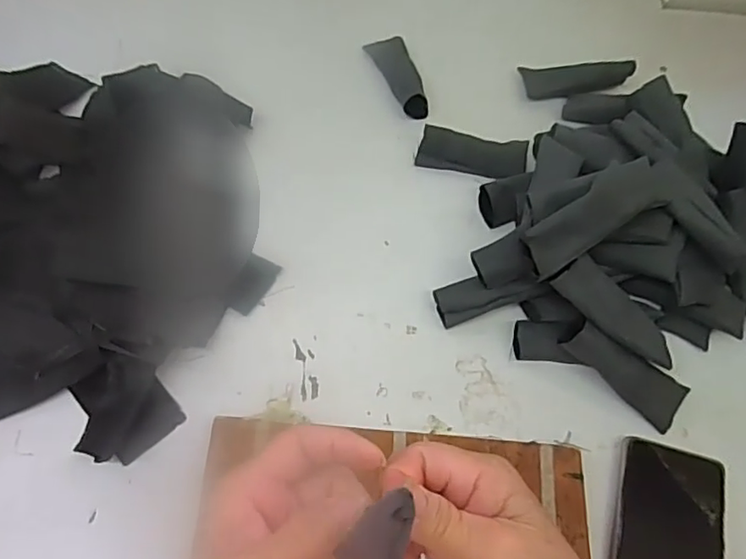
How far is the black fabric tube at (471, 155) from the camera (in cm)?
53.5
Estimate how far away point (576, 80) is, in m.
0.571
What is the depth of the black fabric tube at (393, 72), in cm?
58.0
